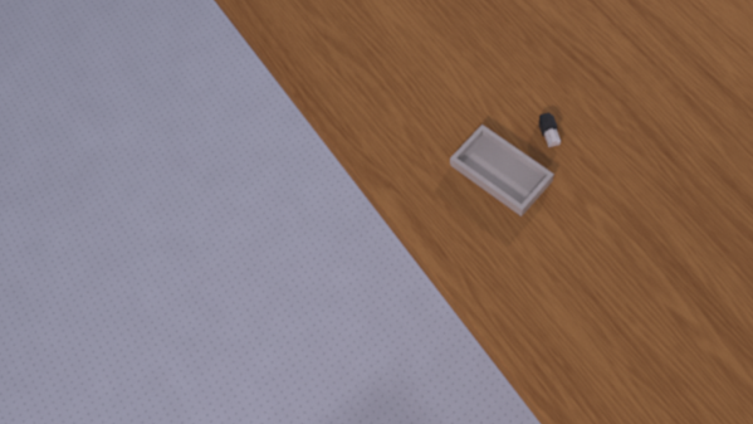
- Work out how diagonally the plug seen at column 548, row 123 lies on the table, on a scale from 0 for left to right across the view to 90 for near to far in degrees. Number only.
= 78
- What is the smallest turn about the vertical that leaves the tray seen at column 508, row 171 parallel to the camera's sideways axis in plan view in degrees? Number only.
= 42
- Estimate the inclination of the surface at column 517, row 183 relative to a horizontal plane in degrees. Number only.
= 0
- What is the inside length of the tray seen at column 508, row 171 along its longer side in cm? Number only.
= 8.0
